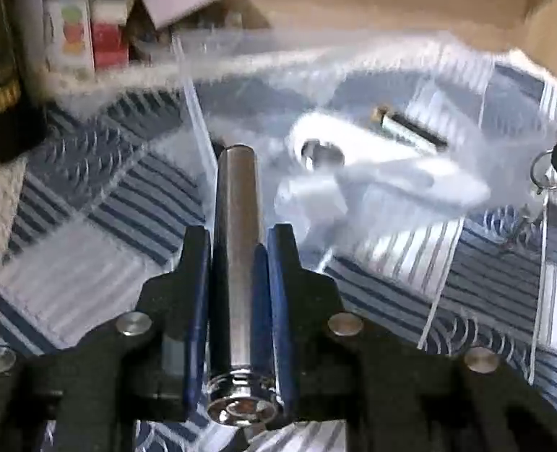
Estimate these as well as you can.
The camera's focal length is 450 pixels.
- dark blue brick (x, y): Not found
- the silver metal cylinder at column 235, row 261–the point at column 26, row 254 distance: 0.184 metres
